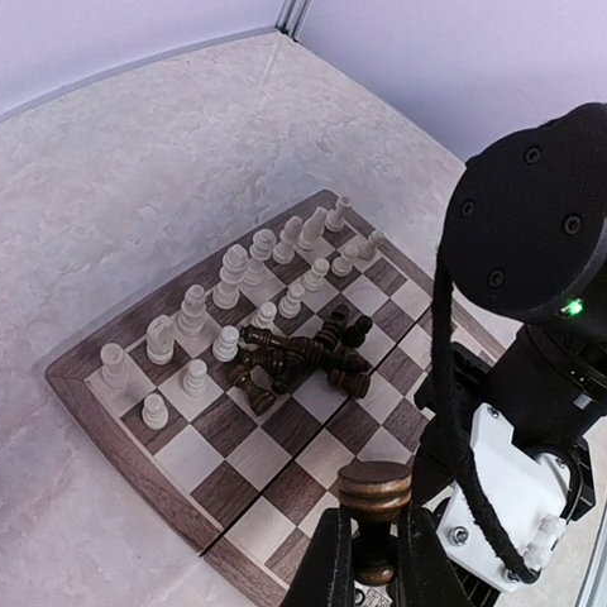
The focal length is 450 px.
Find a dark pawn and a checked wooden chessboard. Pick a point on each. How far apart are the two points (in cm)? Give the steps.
Dark pawn: pixel (355, 385), depth: about 29.4 cm
Checked wooden chessboard: pixel (240, 481), depth: about 23.9 cm
Difference across the image: about 8.2 cm
Depth difference = 29.4 - 23.9 = 5.5 cm
Distance = sqrt(difference across the image^2 + depth difference^2) = sqrt(8.2^2 + 5.5^2) = 9.9 cm
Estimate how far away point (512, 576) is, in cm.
12.7
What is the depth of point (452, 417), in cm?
12.5
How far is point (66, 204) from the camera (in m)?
0.306
